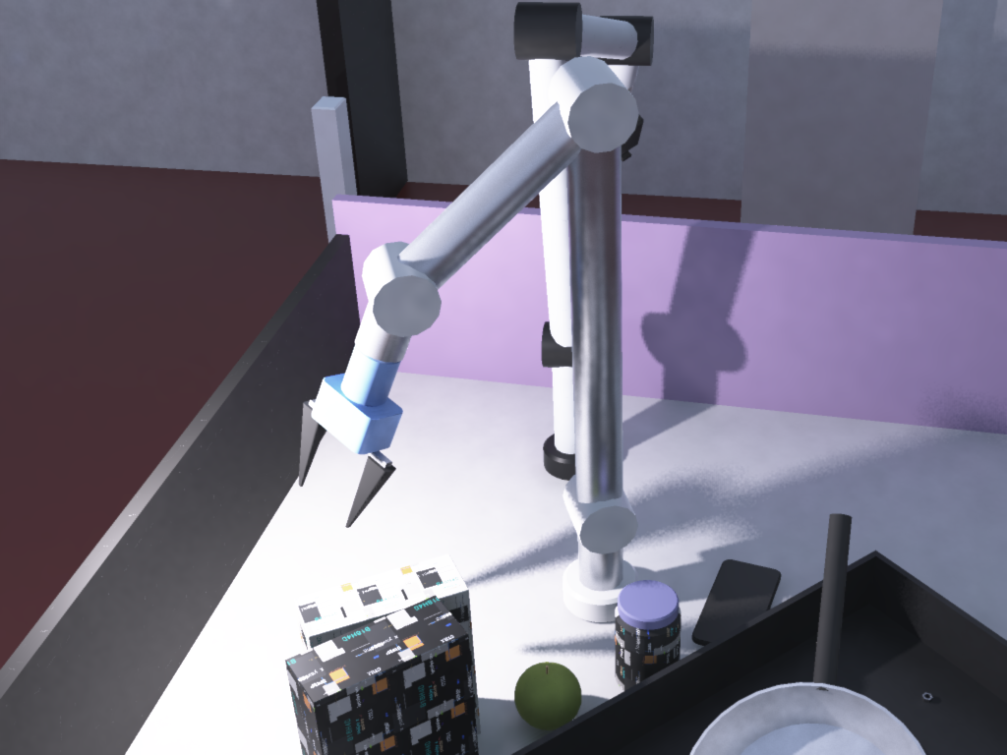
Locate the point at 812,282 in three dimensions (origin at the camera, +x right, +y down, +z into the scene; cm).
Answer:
(40.9, -12.5, 180.4)

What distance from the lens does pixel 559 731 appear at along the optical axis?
1.352m

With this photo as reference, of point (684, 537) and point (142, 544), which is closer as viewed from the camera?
point (142, 544)

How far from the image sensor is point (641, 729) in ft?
4.690

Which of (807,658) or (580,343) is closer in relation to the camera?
(580,343)

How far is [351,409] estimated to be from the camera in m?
1.377

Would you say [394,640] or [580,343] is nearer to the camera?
[394,640]

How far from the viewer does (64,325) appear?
361.0cm

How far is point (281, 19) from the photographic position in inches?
159.88

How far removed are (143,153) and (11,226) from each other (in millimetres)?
514

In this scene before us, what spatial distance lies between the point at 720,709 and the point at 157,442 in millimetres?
1976

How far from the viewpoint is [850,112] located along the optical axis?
3.386 m

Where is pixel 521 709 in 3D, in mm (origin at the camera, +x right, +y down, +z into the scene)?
(19, 348, 1429)

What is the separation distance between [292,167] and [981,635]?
10.676ft

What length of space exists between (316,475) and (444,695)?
2.004 ft

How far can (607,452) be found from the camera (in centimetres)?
147.2

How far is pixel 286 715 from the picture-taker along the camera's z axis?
1488 millimetres
